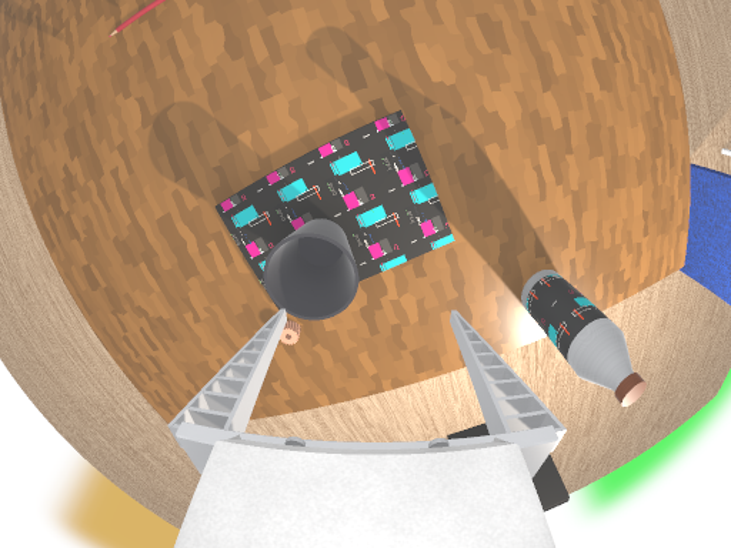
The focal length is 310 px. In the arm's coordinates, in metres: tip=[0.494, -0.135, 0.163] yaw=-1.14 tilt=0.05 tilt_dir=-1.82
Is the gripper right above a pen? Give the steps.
Pen: at (136, 16)
Spot straight below the gripper: (362, 219)
Gap right in the picture ≈ -0.253 m
Gap up in the picture ≈ 0.261 m
Picture right, in the arm's axes = (cos(yaw), sin(yaw)) = (cos(-1.14), sin(-1.14)) = (0.418, -0.909)
Picture up, in the arm's axes = (-sin(yaw), cos(yaw)) = (0.909, 0.418)
Move = gap right * picture right + gap up * picture up = -0.253 * (0.418, -0.909) + 0.261 * (0.909, 0.418) = (0.131, 0.339) m
Target = tip + move = (0.494, -0.135) + (0.131, 0.339) = (0.625, 0.204) m
Distance to move = sqrt(0.131^2 + 0.339^2) = 0.363 m
Lined up (within 0.02 m)? 0.363 >= 0.02, so no
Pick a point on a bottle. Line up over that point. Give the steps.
Bottle: at (583, 334)
Spot straight below the gripper: (362, 219)
Gap right in the picture ≈ 0.208 m
Gap up in the picture ≈ -0.074 m
Picture right, in the arm's axes = (cos(yaw), sin(yaw)) = (cos(-1.14), sin(-1.14)) = (0.418, -0.909)
Picture up, in the arm's axes = (-sin(yaw), cos(yaw)) = (0.909, 0.418)
Move = gap right * picture right + gap up * picture up = 0.208 * (0.418, -0.909) + (-0.074) * (0.909, 0.418) = (0.020, -0.220) m
Target = tip + move = (0.494, -0.135) + (0.020, -0.220) = (0.514, -0.355) m
Distance to move = sqrt(0.020^2 + (-0.220)^2) = 0.221 m
Lined up before moving (within 0.02 m)? 0.221 >= 0.02, so no
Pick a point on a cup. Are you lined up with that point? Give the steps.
Cup: at (313, 271)
Spot straight below the gripper: (362, 219)
Gap right in the picture ≈ -0.050 m
Gap up in the picture ≈ -0.049 m
Picture right, in the arm's axes = (cos(yaw), sin(yaw)) = (cos(-1.14), sin(-1.14)) = (0.418, -0.909)
Picture up, in the arm's axes = (-sin(yaw), cos(yaw)) = (0.909, 0.418)
Move = gap right * picture right + gap up * picture up = -0.050 * (0.418, -0.909) + (-0.049) * (0.909, 0.418) = (-0.065, 0.025) m
Target = tip + move = (0.494, -0.135) + (-0.065, 0.025) = (0.429, -0.110) m
Distance to move = sqrt((-0.065)^2 + 0.025^2) = 0.070 m
Lined up (within 0.02 m)? 0.070 >= 0.02, so no
